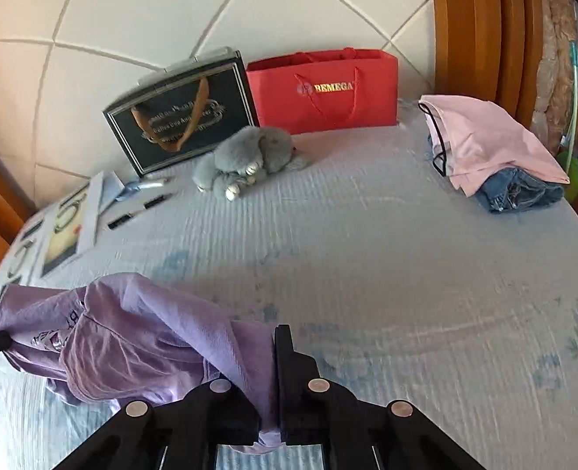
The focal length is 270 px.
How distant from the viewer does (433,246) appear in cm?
30.0

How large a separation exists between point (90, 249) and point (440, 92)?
101.2 centimetres

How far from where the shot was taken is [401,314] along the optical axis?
0.831ft

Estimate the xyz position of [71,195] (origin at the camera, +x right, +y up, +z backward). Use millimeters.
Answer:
(-596, 130, -564)

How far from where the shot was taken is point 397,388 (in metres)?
0.20

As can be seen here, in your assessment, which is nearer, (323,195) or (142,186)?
(323,195)

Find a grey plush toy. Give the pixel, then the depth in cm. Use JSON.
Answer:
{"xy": [247, 158], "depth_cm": 38.6}

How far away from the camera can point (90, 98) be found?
0.55 meters

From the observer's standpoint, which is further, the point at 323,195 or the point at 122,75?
the point at 122,75

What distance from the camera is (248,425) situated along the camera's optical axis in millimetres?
65

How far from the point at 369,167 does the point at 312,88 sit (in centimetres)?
17.6

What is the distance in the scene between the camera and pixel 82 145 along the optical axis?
638 millimetres

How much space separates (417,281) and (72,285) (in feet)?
1.74

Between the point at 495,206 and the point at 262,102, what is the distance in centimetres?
42.3

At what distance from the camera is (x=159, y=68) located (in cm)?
56.4

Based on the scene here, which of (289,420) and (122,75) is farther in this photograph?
(122,75)

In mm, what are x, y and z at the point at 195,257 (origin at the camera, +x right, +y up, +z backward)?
(-125, -29, -345)

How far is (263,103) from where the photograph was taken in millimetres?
459

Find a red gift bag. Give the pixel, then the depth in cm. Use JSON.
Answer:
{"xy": [324, 90], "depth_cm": 43.7}
